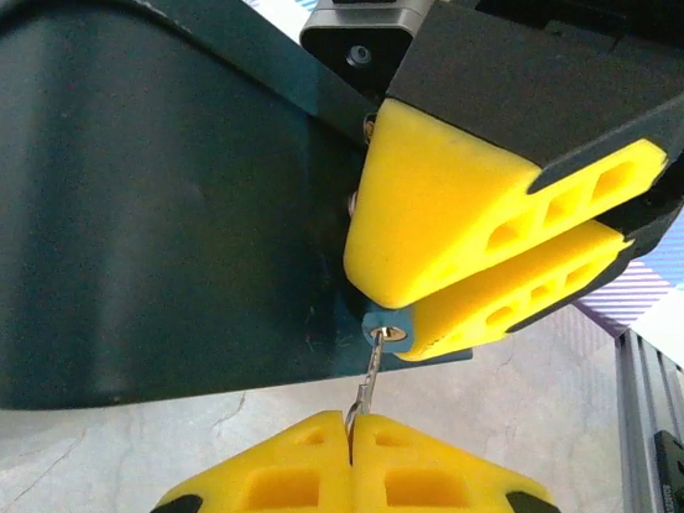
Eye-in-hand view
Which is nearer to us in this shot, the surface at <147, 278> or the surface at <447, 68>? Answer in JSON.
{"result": "surface at <147, 278>"}
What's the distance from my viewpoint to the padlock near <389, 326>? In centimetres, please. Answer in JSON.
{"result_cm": 10.0}
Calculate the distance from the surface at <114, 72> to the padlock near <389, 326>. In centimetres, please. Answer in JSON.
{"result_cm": 6.6}
